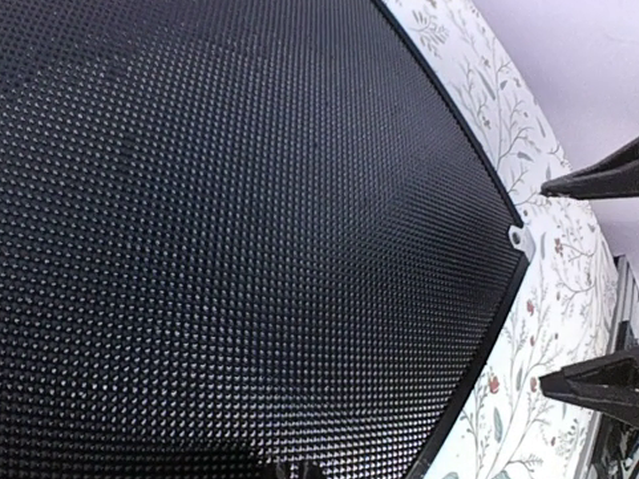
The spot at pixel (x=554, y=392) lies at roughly 18.8 centimetres from the camera.
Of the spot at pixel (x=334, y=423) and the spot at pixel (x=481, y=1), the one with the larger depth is the spot at pixel (x=481, y=1).
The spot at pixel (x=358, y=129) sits 14.4 centimetres from the camera.
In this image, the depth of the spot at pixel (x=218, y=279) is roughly 10.1 centimetres.
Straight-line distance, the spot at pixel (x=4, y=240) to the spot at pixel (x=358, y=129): 10.8 centimetres.
